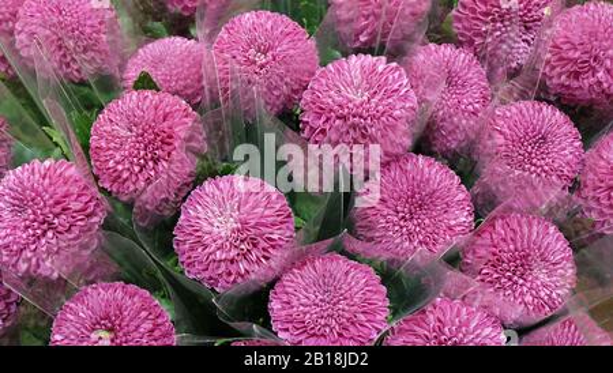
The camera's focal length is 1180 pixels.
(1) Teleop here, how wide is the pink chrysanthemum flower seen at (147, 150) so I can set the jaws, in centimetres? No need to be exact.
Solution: roughly 9 centimetres
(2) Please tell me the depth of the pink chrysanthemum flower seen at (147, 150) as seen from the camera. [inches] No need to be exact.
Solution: 37 inches, roughly.
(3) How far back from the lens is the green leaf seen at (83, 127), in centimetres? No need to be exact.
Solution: The camera is 98 centimetres from the green leaf seen at (83, 127).
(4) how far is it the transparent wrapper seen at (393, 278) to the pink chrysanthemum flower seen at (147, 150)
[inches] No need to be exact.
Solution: About 9 inches apart.
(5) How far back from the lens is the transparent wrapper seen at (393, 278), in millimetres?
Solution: Estimated at 967 millimetres.
